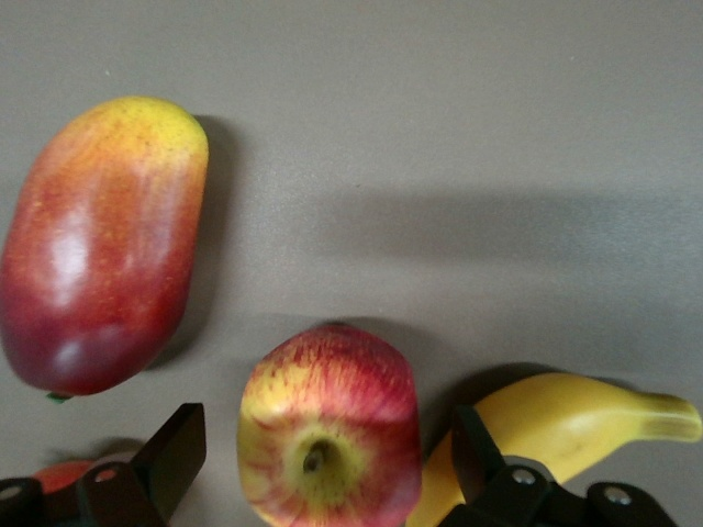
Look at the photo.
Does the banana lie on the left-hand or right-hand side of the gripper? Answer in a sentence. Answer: Measured against the claw, the banana lies right.
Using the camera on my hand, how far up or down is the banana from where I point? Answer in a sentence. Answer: In tool coordinates, the vertical delta from the gripper's pointing axis to the banana is 0.006 metres up.
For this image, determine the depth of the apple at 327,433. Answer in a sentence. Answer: The distance between the lens and the apple at 327,433 is 0.132 metres.
